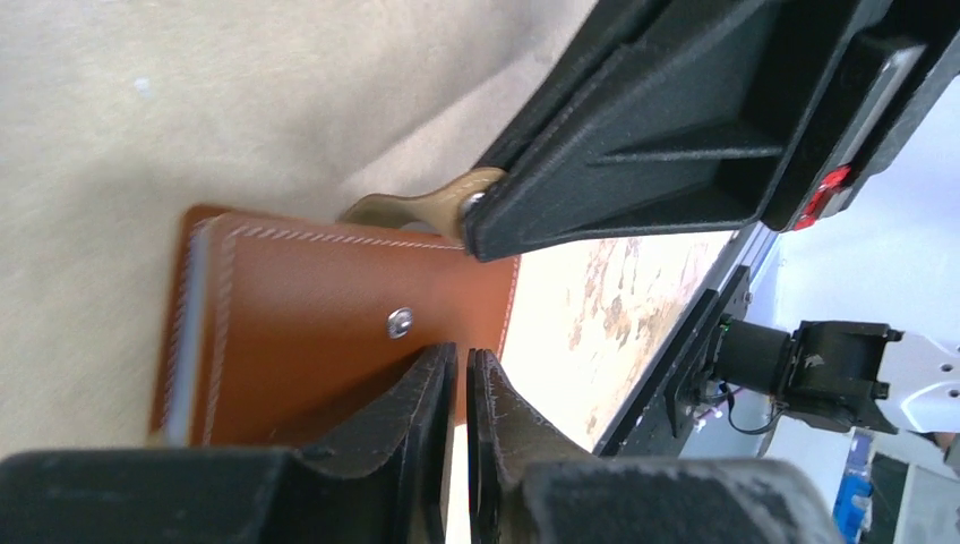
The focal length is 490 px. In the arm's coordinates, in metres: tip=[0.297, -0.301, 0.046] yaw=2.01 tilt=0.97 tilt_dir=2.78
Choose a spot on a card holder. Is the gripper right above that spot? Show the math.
Card holder: at (281, 354)
Where the gripper would land: (388, 327)
Offset right in the image ~ -0.052 m
Offset up in the image ~ 0.014 m, after correcting for the viewing angle (in raw pixels, the point is below the landing spot)
Image right, in the arm's axes = (cos(yaw), sin(yaw)) = (cos(2.01), sin(2.01)) = (-0.425, 0.905)
Image up, in the arm's axes = (-sin(yaw), cos(yaw)) = (-0.905, -0.425)
Move = offset right * image right + offset up * image up = -0.052 * (-0.425, 0.905) + 0.014 * (-0.905, -0.425) = (0.009, -0.053) m
Goal = tip + move = (0.297, -0.301) + (0.009, -0.053) = (0.306, -0.354) m
Length of the move = sqrt(0.009**2 + (-0.053)**2) = 0.054 m
Lined up (within 0.02 m)? 0.054 >= 0.02, so no
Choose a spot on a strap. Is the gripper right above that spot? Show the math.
Strap: at (382, 210)
Where the gripper would land: (388, 327)
Offset right in the image ~ -0.011 m
Offset up in the image ~ 0.044 m
Image right, in the arm's axes = (cos(yaw), sin(yaw)) = (cos(2.01), sin(2.01)) = (-0.425, 0.905)
Image up, in the arm's axes = (-sin(yaw), cos(yaw)) = (-0.905, -0.425)
Move = offset right * image right + offset up * image up = -0.011 * (-0.425, 0.905) + 0.044 * (-0.905, -0.425) = (-0.035, -0.029) m
Goal = tip + move = (0.297, -0.301) + (-0.035, -0.029) = (0.262, -0.330) m
Length of the move = sqrt((-0.035)**2 + (-0.029)**2) = 0.045 m
Lined up (within 0.02 m)? 0.045 >= 0.02, so no
